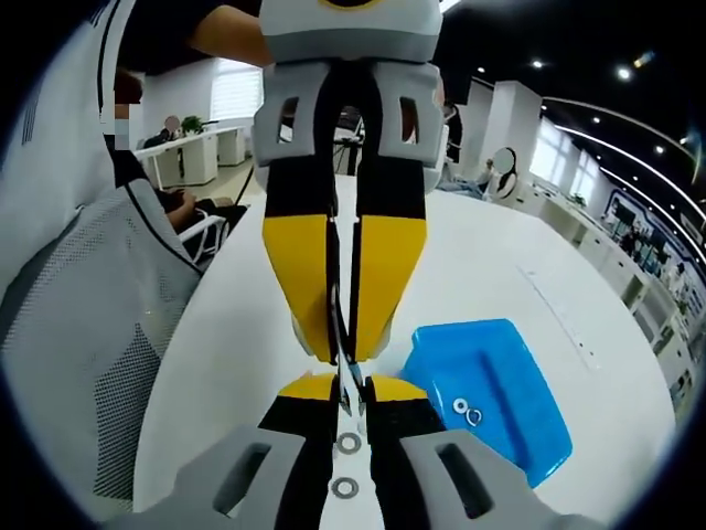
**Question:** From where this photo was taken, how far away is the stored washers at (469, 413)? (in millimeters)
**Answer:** 169

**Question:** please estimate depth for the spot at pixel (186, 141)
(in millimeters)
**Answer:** 2072

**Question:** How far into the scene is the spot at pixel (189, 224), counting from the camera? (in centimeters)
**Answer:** 67.8

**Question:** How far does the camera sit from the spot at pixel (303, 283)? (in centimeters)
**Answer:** 6.8

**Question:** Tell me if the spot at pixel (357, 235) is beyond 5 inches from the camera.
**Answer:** No

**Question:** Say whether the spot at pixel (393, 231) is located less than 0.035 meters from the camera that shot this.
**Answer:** No

